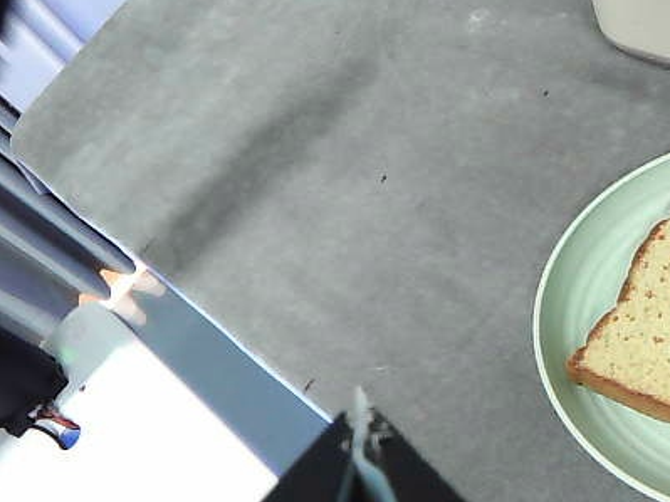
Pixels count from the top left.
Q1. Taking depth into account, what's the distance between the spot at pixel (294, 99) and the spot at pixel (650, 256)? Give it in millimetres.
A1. 332 mm

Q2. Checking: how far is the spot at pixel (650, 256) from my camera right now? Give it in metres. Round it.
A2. 0.38 m

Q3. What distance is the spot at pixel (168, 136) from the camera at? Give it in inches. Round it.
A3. 27 in

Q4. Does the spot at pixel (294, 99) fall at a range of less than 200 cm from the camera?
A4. Yes

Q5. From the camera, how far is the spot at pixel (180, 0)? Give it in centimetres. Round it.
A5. 79 cm

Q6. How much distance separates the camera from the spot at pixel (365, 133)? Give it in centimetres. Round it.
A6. 56 cm

